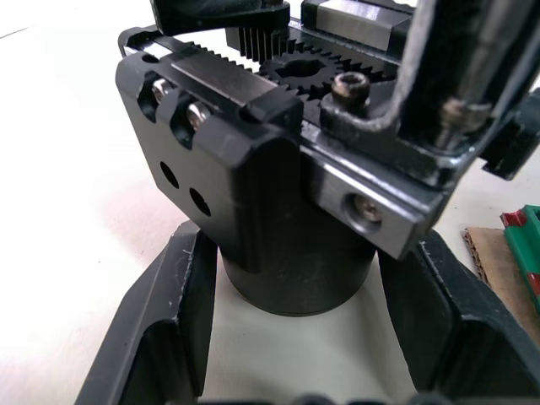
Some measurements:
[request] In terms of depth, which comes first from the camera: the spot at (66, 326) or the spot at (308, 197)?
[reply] the spot at (308, 197)
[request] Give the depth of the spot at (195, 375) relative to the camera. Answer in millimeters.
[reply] 63 mm
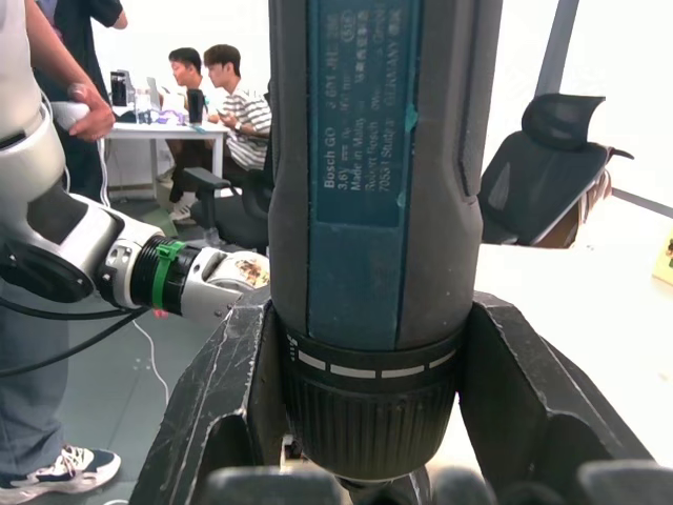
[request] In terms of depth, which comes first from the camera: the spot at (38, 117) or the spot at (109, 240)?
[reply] the spot at (38, 117)
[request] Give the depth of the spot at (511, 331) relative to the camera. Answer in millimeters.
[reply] 69 mm
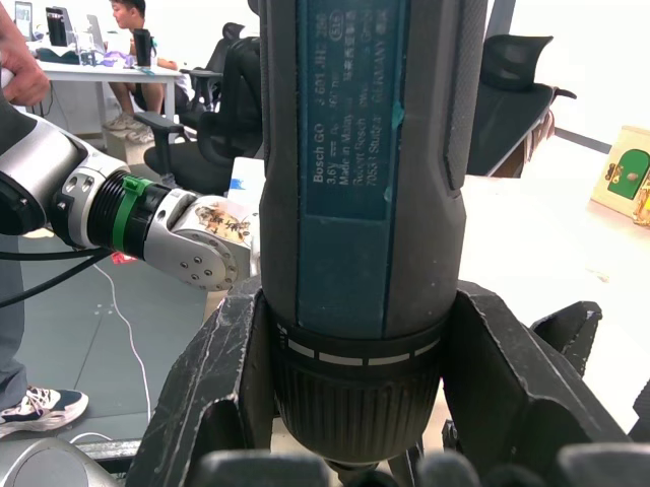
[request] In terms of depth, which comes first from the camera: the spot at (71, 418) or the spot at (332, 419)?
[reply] the spot at (332, 419)
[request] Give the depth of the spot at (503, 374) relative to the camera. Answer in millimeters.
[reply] 60 mm
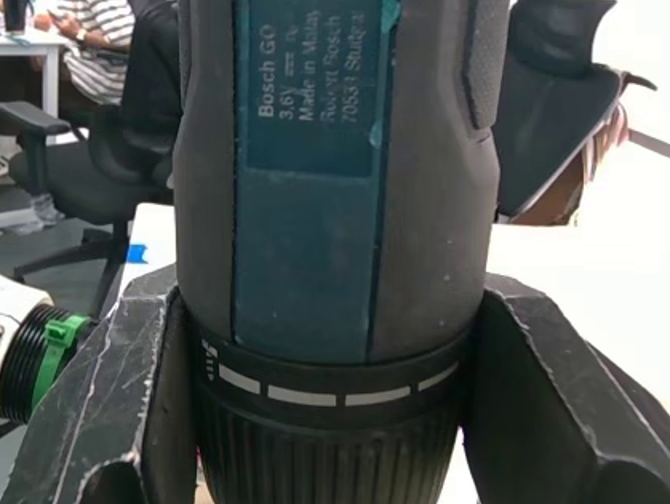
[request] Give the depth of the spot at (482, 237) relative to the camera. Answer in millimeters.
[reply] 72 mm
